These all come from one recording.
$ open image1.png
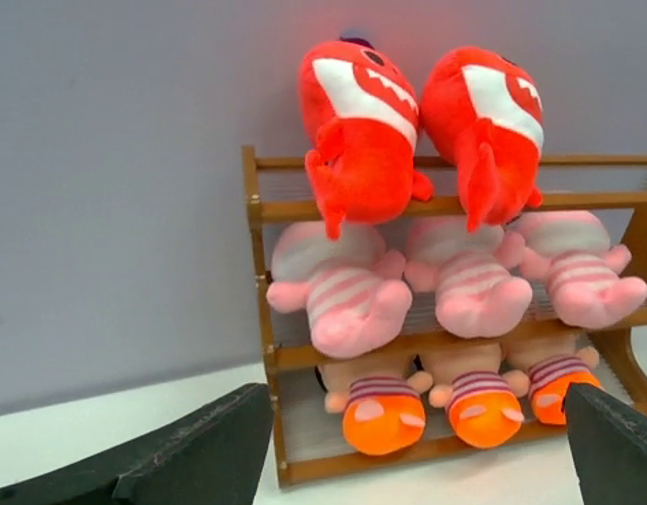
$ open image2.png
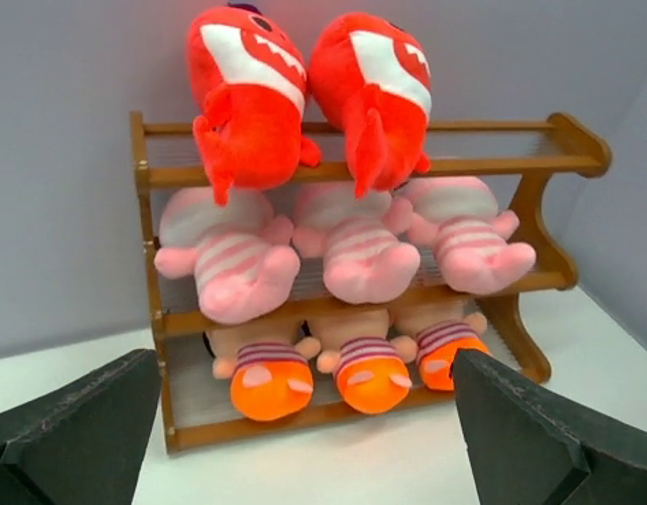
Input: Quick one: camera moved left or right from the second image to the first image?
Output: left
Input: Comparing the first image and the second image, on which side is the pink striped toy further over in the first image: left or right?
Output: right
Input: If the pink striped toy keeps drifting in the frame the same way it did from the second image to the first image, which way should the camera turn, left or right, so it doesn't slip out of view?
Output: right
